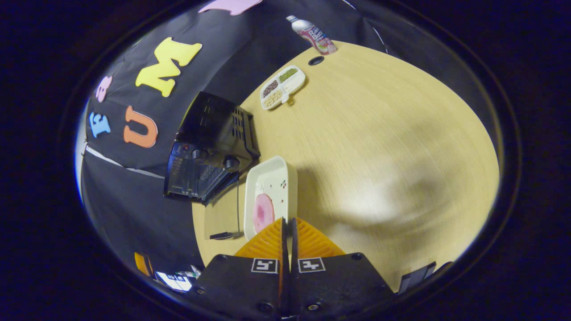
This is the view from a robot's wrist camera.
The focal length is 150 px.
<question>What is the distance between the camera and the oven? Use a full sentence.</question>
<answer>The estimated depth of the oven from the camera is 0.239 metres.</answer>
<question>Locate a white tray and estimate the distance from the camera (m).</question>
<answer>(272,183), 0.213 metres</answer>
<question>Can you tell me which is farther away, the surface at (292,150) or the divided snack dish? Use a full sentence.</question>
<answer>For the surface at (292,150) versus the divided snack dish, the deeper object is the divided snack dish.</answer>
